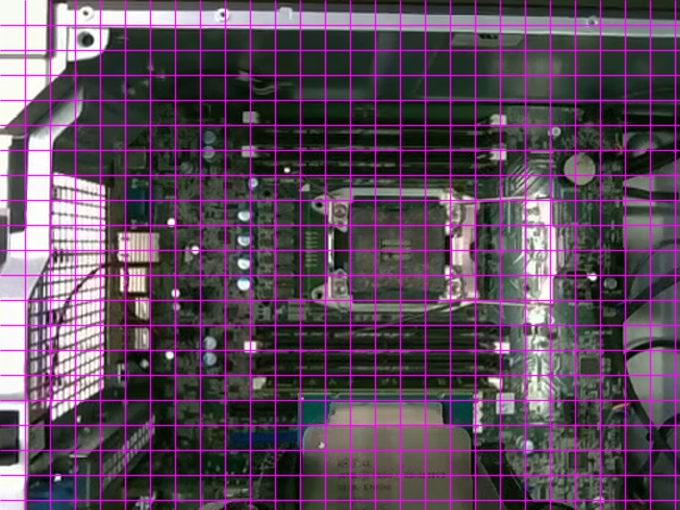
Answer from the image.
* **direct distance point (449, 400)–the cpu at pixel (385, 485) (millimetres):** 29
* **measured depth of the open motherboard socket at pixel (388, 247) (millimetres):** 368
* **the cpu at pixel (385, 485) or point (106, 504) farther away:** point (106, 504)
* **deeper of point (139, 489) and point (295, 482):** point (139, 489)
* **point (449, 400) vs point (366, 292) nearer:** point (449, 400)
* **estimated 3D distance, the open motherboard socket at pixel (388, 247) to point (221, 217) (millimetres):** 104
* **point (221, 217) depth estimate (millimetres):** 367
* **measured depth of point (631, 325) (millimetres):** 385
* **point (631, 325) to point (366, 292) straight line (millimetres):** 176
